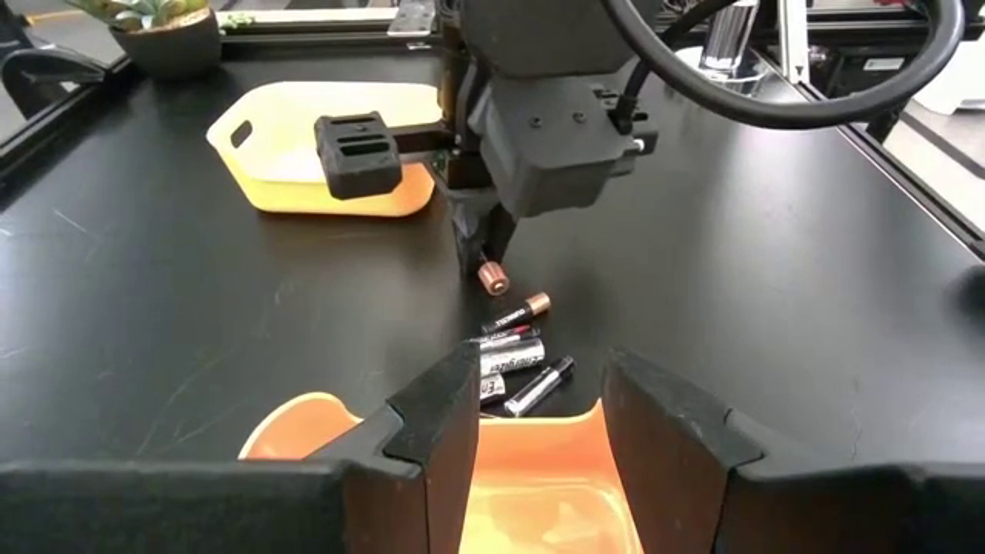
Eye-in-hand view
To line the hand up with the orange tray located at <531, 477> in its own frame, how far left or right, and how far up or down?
right: 5 mm, then down: 97 mm
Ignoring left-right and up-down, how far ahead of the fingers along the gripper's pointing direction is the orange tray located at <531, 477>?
~77 mm
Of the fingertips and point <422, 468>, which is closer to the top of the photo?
the fingertips
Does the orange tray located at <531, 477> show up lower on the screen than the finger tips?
yes
